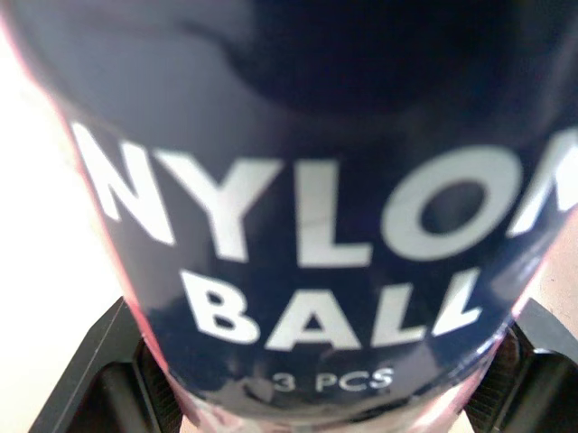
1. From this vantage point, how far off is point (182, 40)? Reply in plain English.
Its depth is about 3.3 cm.
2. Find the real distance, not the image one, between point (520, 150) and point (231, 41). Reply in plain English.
My estimate is 3.3 cm.
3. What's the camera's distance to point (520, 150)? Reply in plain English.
Approximately 3.9 cm.
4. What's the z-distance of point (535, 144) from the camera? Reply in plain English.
Somewhere near 3.9 cm.
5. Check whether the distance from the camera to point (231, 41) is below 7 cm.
Yes.
